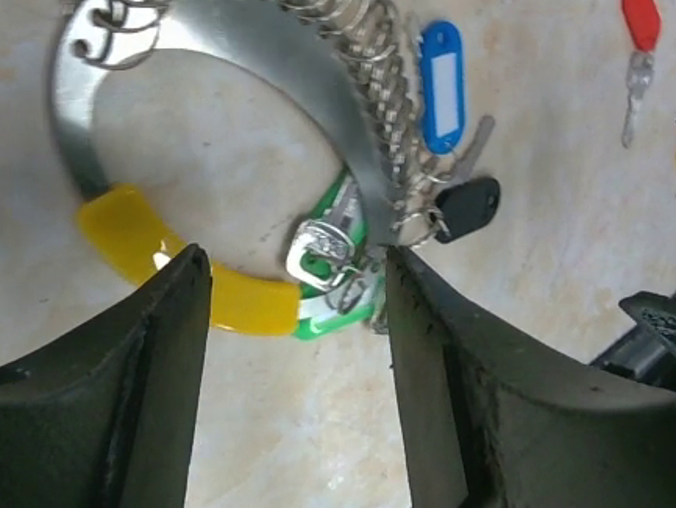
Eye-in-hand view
Copying the photo's arrangement of the red key @ column 639, row 7 and the blue tag @ column 441, row 58 onto a shelf, which side would the red key @ column 639, row 7 occupy, left or right?
=> Right
If this photo were rotated 90 degrees clockwise, would the blue tag @ column 441, row 58 end up below or above the red key @ column 639, row 7?
=> Above
